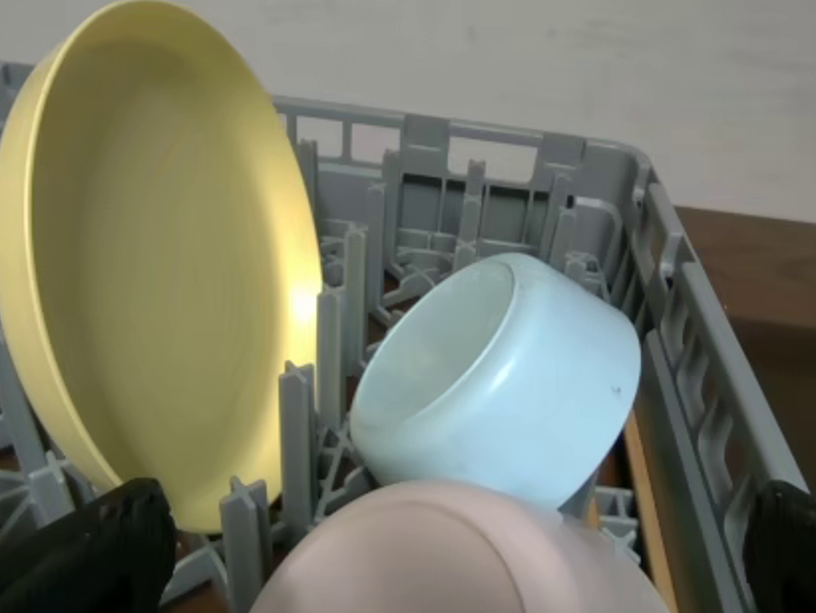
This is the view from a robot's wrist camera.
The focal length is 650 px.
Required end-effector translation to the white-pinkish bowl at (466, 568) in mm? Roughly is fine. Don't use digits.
Right by four millimetres, down by forty-eight millimetres and forward by thirty-two millimetres.
